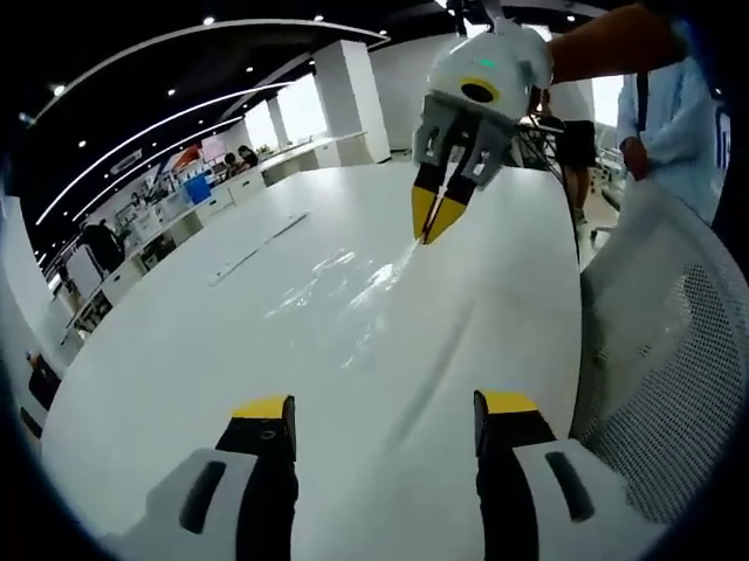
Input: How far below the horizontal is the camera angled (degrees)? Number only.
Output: 38
